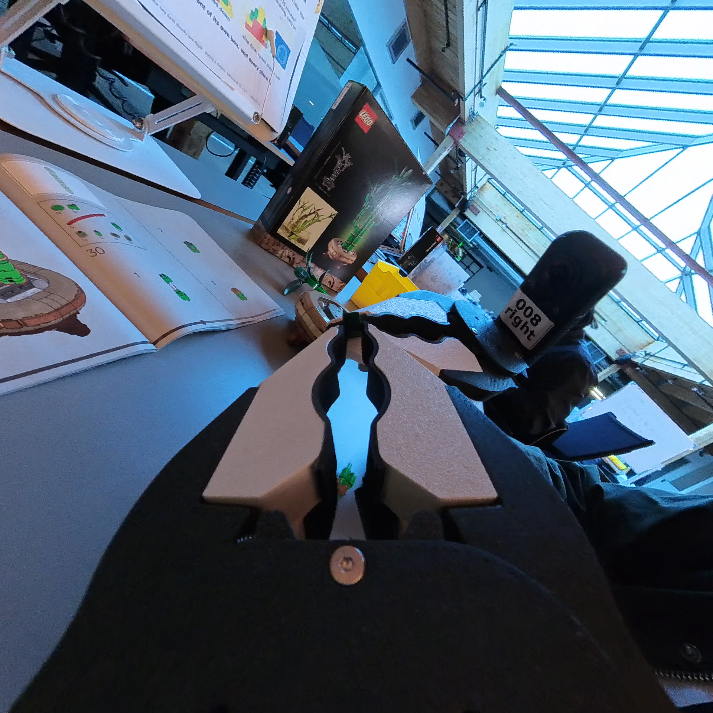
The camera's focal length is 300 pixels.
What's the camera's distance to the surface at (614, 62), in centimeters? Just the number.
423.4

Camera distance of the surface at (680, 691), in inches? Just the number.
8.7

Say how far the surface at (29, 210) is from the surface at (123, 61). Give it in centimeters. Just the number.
176.9

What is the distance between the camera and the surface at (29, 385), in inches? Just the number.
5.6

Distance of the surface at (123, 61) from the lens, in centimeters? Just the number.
128.8

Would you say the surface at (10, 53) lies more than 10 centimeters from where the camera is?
yes

